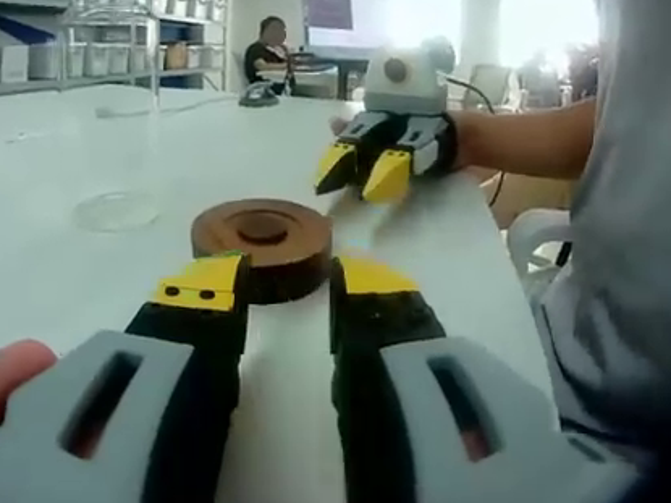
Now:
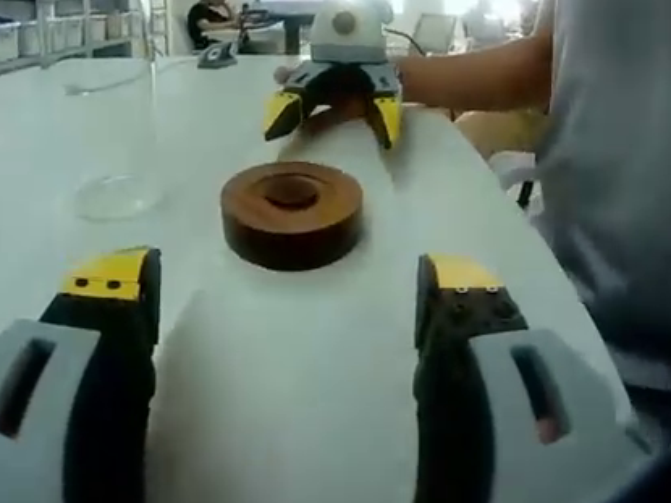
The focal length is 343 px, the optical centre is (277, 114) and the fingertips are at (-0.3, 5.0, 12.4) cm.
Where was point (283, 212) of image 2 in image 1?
[250, 246]
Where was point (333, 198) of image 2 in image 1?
[301, 235]
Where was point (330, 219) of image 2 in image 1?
[297, 255]
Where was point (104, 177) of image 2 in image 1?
[104, 193]
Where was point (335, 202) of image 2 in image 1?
[302, 240]
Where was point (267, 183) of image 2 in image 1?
[240, 218]
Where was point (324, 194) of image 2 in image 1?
[292, 232]
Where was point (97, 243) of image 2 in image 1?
[92, 253]
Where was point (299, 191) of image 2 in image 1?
[269, 227]
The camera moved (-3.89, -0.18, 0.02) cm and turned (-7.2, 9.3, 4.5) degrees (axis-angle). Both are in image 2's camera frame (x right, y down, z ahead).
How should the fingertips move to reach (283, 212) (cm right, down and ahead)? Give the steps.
Match in image 1: (250, 246)
Lens distortion: small
Without the rotation = (250, 246) rotated by (7.2, -9.3, -4.5) degrees = (204, 205)
Disparity in x = 204 - 283 = -79 px
Pixels from centre = 204 - 277 = -73 px
Depth = (focal length * move right - pixels from centre * move ahead) / disparity = (343 * (-3.89) - (-73) * 0.02) / (-79) = (-1334.27 - (-1.46)) / (-79) = -1332.81 / (-79) = 16.9 cm
Right of the camera = (x - centre x) * depth / focal length = (283 - 277) * 16.9 / 343 = 0.3 cm
Down from the camera = (y - centre y) * depth / focal length = (212 - 114) * 16.9 / 343 = 4.8 cm
Offset = (right, down, depth) - fingertips = (0.3, 4.8, 16.9) - (-0.3, 5.0, 12.4) = (0.6, -0.2, 4.5) cm
Would the fingertips close on that exact spot? no
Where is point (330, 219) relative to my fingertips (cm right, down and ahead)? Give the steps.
Match in image 1: (297, 255)
Lens distortion: small
Without the rotation = (297, 255) rotated by (7.2, -9.3, -4.5) degrees = (250, 207)
Disparity in x = 250 - 330 = -80 px
Pixels from centre = 250 - 277 = -27 px
Depth = (focal length * move right - pixels from centre * move ahead) / disparity = (343 * (-3.89) - (-27) * 0.02) / (-80) = (-1334.27 - (-0.54)) / (-80) = -1333.73 / (-80) = 16.7 cm
Right of the camera ≈ 2.7 cm
Down from the camera ≈ 5.3 cm
Offset = (right, down, depth) - fingertips = (2.7, 5.3, 16.7) - (-0.3, 5.0, 12.4) = (3.0, 0.3, 4.3) cm
Would the fingertips close on that exact spot? no
